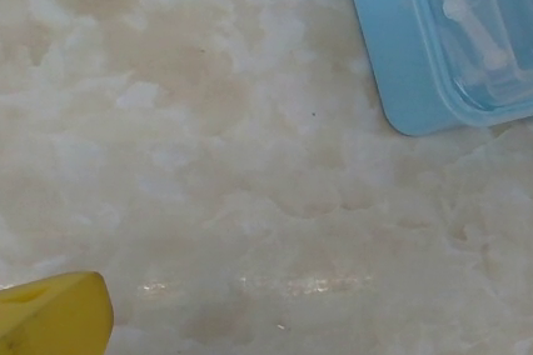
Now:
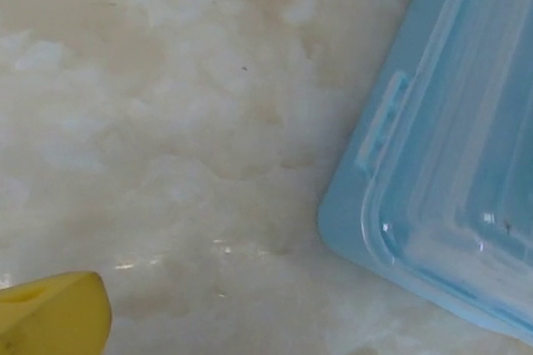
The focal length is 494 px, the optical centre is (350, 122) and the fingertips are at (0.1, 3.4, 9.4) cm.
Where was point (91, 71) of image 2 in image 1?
[181, 111]
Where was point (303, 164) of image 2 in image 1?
[362, 206]
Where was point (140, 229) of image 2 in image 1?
[213, 257]
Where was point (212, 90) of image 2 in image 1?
[284, 132]
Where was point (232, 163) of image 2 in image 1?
[298, 201]
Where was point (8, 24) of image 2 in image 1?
[114, 65]
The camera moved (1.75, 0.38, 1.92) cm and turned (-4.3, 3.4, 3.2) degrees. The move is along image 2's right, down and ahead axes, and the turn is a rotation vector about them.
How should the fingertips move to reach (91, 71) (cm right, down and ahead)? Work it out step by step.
Same point in image 1: (181, 111)
Lens distortion: small
With the camera's turn undone = (181, 111) rotated by (4.3, -3.4, -3.2) degrees = (145, 84)
Parallax in x = 145 - 91 = 54 px
Pixels from centre = 145 - 350 = -205 px
Depth = (focal length * move right - pixels from centre * move ahead) / parallax = (494 * 1.75 - (-205) * 1.92) / 54 = (864.5 - (-393.6)) / 54 = 1258.1 / 54 = 23.3 cm
Right of the camera = (x - centre x) * depth / focal length = (91 - 350) * 23.3 / 494 = -12.2 cm
Down from the camera = (y - centre y) * depth / focal length = (71 - 122) * 23.3 / 494 = -2.4 cm
Offset = (right, down, depth) - fingertips = (-12.2, -2.4, 23.3) - (0.1, 3.4, 9.4) = (-12.3, -5.8, 13.9) cm
Between the fingers? no
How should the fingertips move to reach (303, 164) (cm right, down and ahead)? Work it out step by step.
Same point in image 1: (362, 206)
Lens distortion: small
With the camera's turn undone = (362, 206) rotated by (4.3, -3.4, -3.2) degrees = (336, 168)
Parallax in x = 336 - 303 = 33 px
Pixels from centre = 336 - 350 = -14 px
Depth = (focal length * move right - pixels from centre * move ahead) / parallax = (494 * 1.75 - (-14) * 1.92) / 33 = (864.5 - (-26.88)) / 33 = 891.38 / 33 = 27.0 cm
Right of the camera = (x - centre x) * depth / focal length = (303 - 350) * 27.0 / 494 = -2.6 cm
Down from the camera = (y - centre y) * depth / focal length = (164 - 122) * 27.0 / 494 = 2.3 cm
Offset = (right, down, depth) - fingertips = (-2.6, 2.3, 27.0) - (0.1, 3.4, 9.4) = (-2.7, -1.1, 17.6) cm
Between the fingers? no
